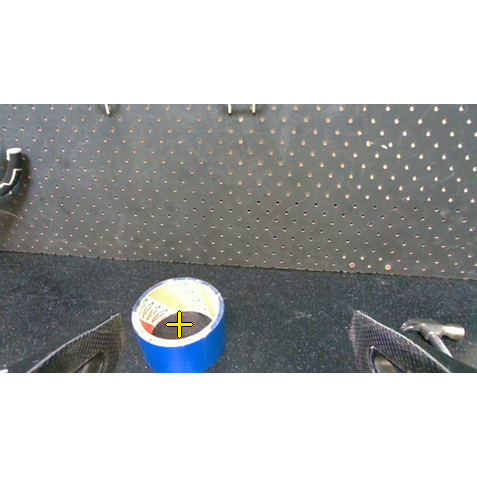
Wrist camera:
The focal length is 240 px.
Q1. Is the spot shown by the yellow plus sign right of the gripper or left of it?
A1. left

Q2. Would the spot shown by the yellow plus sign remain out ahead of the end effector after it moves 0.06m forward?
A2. yes

